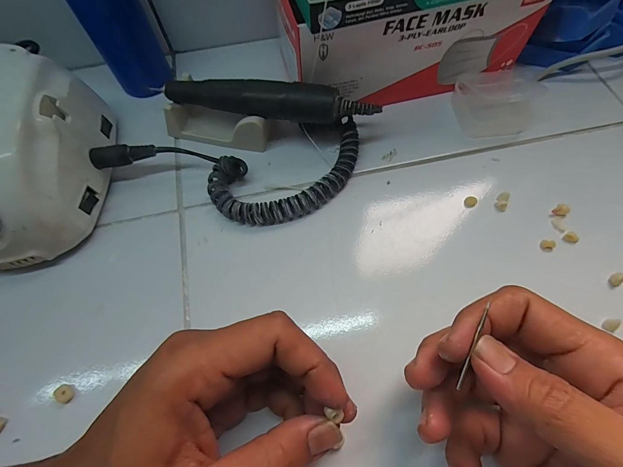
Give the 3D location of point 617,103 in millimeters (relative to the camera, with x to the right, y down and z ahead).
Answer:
(279, -119, 294)

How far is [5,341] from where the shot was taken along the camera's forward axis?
0.273 metres

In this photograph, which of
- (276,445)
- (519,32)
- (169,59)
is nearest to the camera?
(276,445)

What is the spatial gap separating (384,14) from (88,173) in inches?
9.29

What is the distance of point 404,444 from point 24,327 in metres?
0.306

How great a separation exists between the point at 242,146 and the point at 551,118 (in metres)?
0.276

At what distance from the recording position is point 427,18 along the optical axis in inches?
9.08

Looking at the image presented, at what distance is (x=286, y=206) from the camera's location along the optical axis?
0.241 metres

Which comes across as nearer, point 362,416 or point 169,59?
point 362,416

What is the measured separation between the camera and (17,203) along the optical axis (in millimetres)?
201

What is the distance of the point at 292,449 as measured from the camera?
141mm

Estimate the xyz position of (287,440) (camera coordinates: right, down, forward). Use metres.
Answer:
(-0.011, 0.092, 0.143)

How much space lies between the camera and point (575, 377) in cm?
14.0

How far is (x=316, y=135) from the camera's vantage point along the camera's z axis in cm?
27.3

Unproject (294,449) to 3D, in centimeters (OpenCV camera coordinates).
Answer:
(-0.7, 9.5, 14.1)

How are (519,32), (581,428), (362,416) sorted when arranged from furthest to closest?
(519,32), (362,416), (581,428)

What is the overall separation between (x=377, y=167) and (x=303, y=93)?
8.5cm

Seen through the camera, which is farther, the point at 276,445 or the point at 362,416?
the point at 362,416

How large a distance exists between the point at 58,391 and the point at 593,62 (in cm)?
51.6

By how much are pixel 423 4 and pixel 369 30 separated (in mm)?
37

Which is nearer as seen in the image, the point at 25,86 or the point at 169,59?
the point at 25,86

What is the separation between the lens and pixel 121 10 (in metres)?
0.259

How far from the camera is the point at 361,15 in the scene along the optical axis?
0.208 meters
